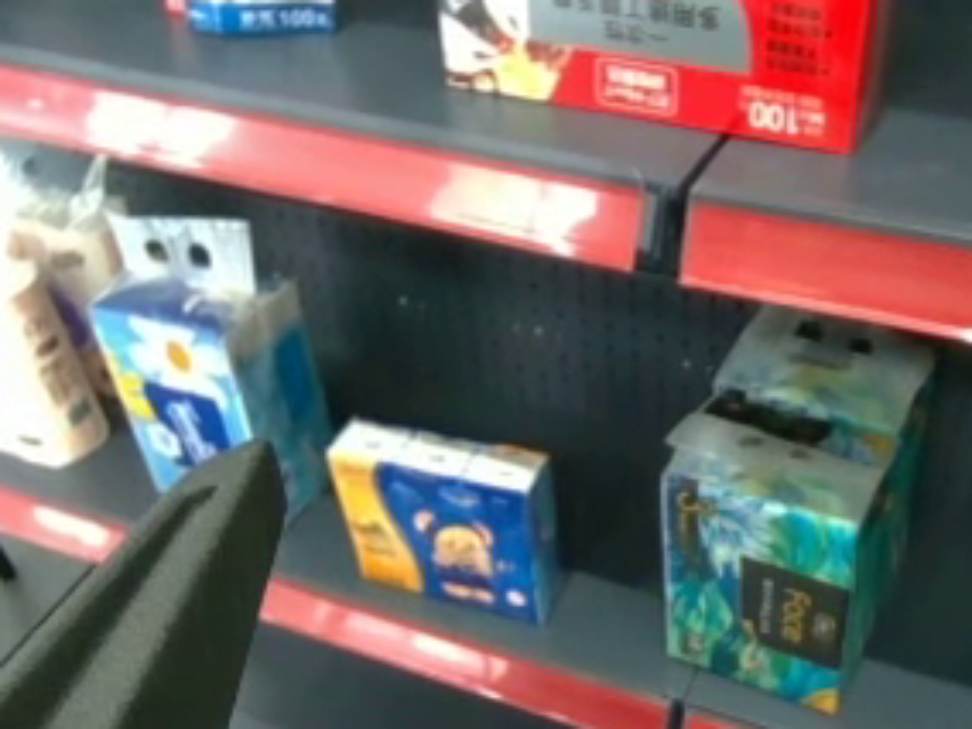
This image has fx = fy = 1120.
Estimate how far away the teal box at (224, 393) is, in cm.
87.0
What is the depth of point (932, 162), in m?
0.555
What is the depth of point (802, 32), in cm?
53.4
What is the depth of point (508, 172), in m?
0.560
